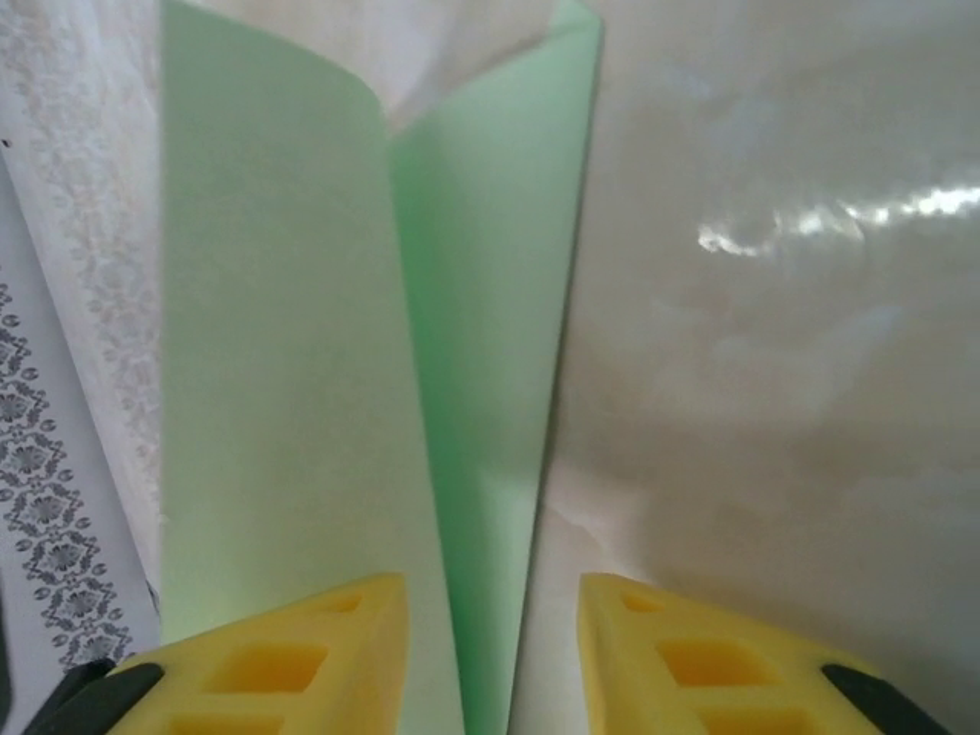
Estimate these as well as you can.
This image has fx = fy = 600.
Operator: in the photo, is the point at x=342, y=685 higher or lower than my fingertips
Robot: lower
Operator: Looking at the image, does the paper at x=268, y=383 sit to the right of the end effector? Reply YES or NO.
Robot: NO
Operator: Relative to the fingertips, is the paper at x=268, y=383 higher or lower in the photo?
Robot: higher
